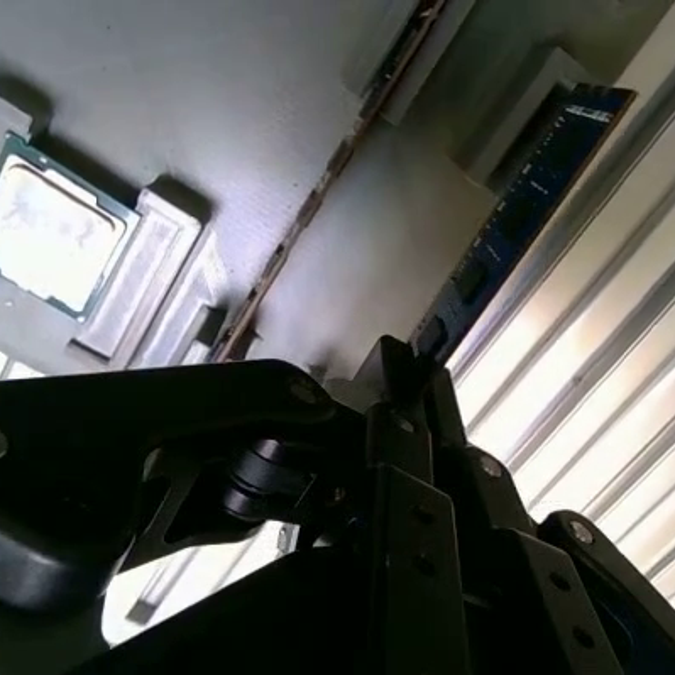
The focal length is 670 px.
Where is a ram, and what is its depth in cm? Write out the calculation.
Pixel: (525, 210)
Opposite edges: (417, 353), (606, 86)
Span in the image = sqrt((606 - 417)**2 + (353 - 86)**2) = 327 px
Actual span ~ 6.4 cm
Distance from the camera = focal length * actual span / span in the image = 670 * 6.4 / 327 = 13.1 cm
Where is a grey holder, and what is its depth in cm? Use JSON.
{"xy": [163, 254], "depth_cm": 18.3}
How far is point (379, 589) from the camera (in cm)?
7.4
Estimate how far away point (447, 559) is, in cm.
8.5
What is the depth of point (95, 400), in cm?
8.8
